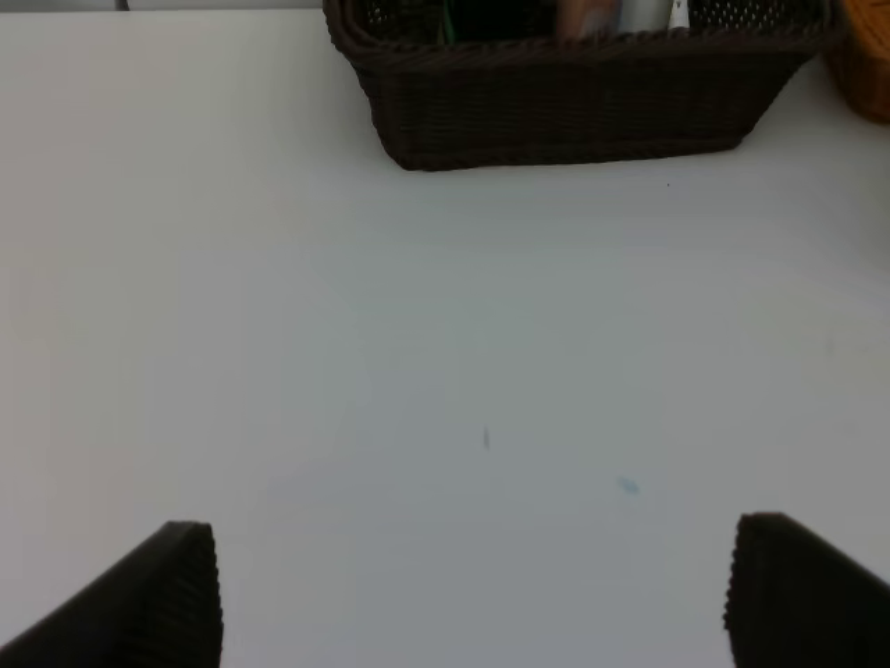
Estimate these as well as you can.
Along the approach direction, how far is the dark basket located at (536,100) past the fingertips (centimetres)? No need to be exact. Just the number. 40
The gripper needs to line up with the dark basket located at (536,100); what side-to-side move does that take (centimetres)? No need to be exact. right: 5
